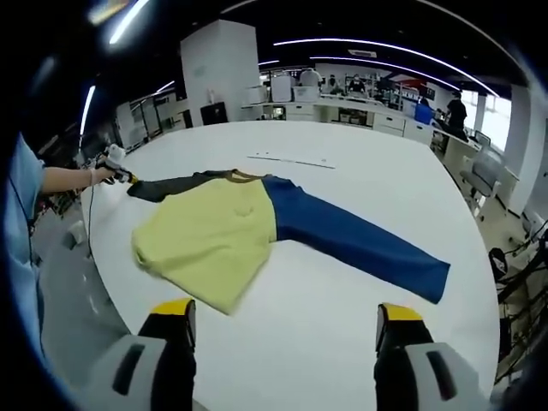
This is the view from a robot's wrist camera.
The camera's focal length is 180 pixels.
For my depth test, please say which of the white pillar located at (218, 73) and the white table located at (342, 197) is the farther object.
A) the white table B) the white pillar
B

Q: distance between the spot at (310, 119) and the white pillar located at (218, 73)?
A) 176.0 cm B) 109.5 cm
A

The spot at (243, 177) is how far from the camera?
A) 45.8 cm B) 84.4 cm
A

